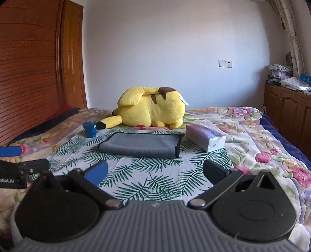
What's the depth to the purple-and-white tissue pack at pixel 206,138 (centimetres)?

48.5 centimetres or so.

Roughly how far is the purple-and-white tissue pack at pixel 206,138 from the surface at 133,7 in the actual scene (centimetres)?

~196.4 centimetres

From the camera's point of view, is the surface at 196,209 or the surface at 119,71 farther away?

It's the surface at 119,71.

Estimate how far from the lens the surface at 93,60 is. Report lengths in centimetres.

That's 180.4 centimetres.

